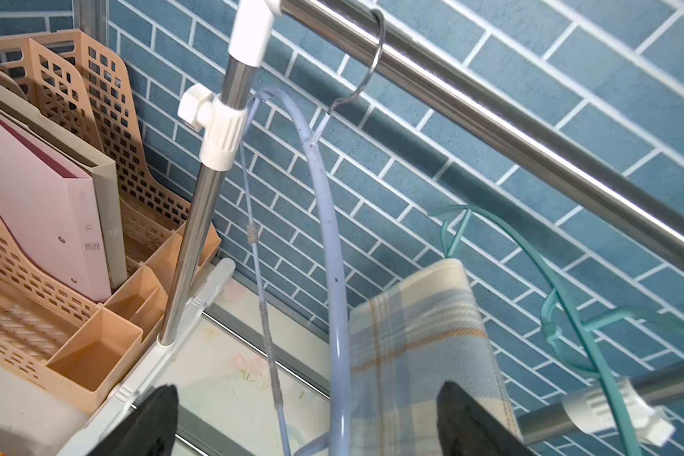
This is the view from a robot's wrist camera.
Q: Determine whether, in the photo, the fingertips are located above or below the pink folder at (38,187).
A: below
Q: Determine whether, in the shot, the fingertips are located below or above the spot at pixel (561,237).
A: below
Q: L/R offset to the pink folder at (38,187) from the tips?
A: left by 254 mm
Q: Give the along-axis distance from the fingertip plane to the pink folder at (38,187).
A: around 204 mm
